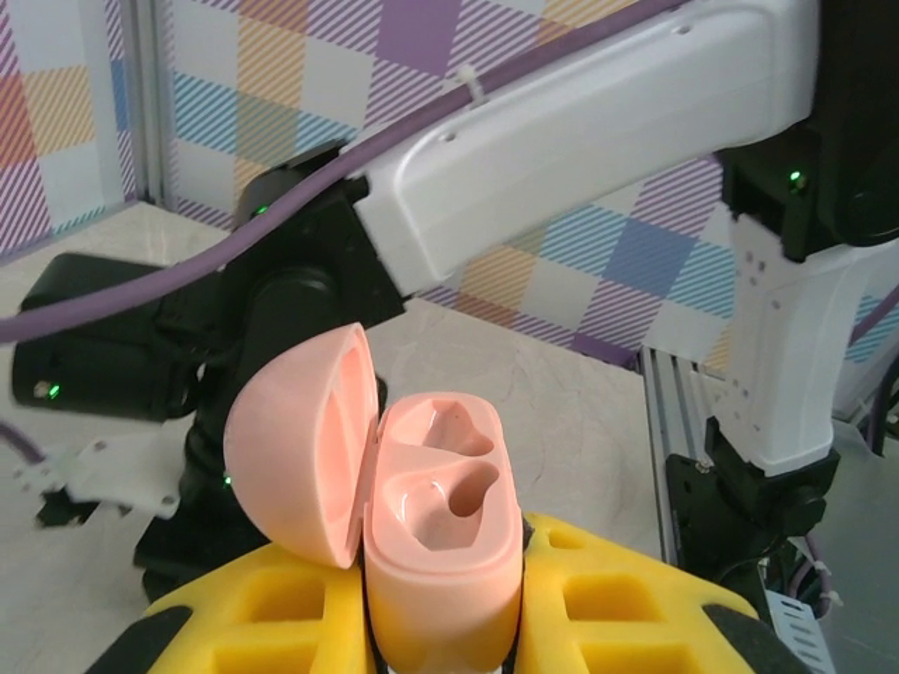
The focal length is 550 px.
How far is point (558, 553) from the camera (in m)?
0.07
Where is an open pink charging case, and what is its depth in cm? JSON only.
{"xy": [436, 528], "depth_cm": 7.4}
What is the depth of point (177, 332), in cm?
22.7
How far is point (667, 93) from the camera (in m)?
0.20
